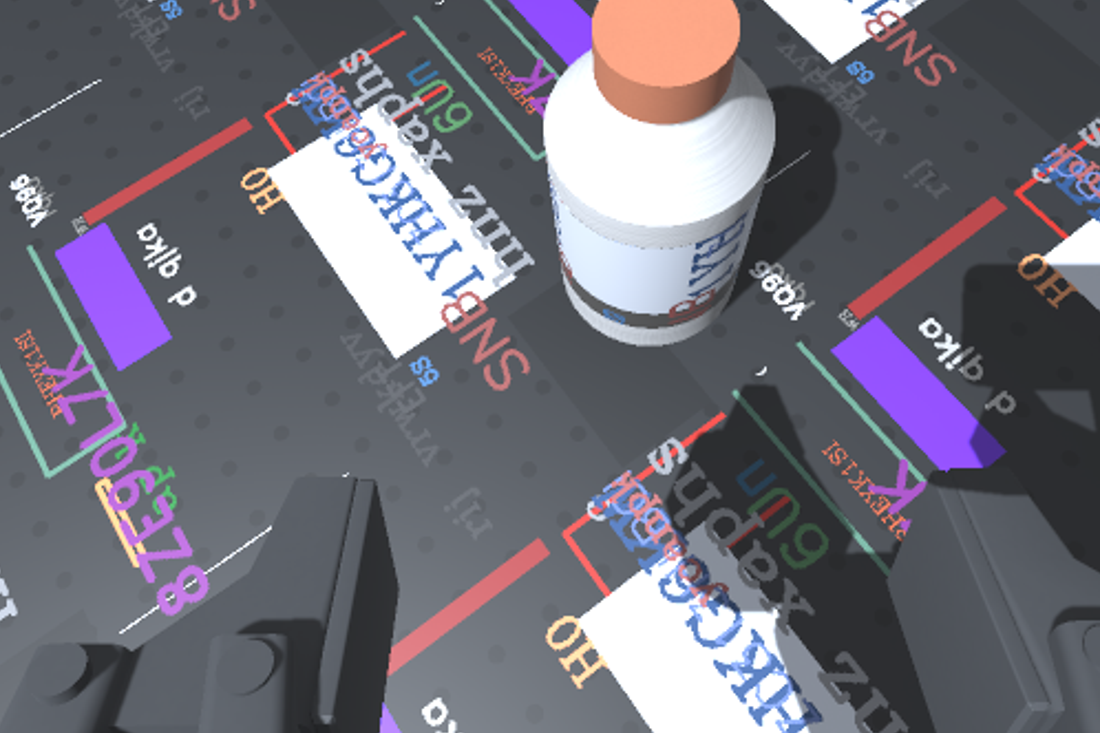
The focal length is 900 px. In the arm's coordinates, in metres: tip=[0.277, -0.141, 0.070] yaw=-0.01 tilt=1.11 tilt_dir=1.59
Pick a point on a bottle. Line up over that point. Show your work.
Bottle: at (657, 157)
Where the gripper would land if lowered straight down: (630, 619)
Offset right in the picture ≈ 0.009 m
Offset up in the picture ≈ 0.088 m
Picture right, in the arm's axes = (cos(yaw), sin(yaw)) = (cos(-0.01), sin(-0.01)) = (1.000, -0.010)
Picture up, in the arm's axes = (-sin(yaw), cos(yaw)) = (0.010, 1.000)
Move = offset right × picture right + offset up × picture up = 0.009 × (1.000, -0.010) + 0.088 × (0.010, 1.000) = (0.010, 0.088) m
Target = tip + move = (0.277, -0.141) + (0.010, 0.088) = (0.287, -0.053) m
Length of the move = √(0.010² + 0.088²) = 0.089 m
Lined up to begin with (within 0.02 m)? 0.089 ≥ 0.02, so no
